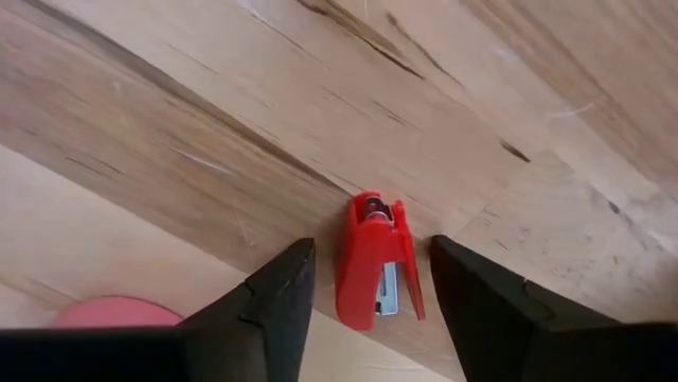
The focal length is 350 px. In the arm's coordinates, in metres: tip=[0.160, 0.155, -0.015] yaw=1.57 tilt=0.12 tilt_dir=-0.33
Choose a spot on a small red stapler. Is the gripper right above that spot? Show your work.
Small red stapler: at (374, 260)
Where the gripper would land: (380, 250)
Error right in the picture ≈ -0.003 m
Error up in the picture ≈ 0.007 m (measured parallel to the ground, though from here the point appears below the landing spot)
Picture right, in the arm's axes = (cos(yaw), sin(yaw)) = (cos(1.57), sin(1.57)) = (0.001, 1.000)
Picture up, in the arm's axes = (-sin(yaw), cos(yaw)) = (-1.000, 0.001)
Move = error right * picture right + error up * picture up = -0.003 * (0.001, 1.000) + 0.007 * (-1.000, 0.001) = (-0.007, -0.003) m
Goal = tip + move = (0.160, 0.155) + (-0.007, -0.003) = (0.153, 0.152) m
Distance to move = sqrt((-0.007)^2 + (-0.003)^2) = 0.008 m
Lined up (within 0.02 m)? 0.008 < 0.02, so yes
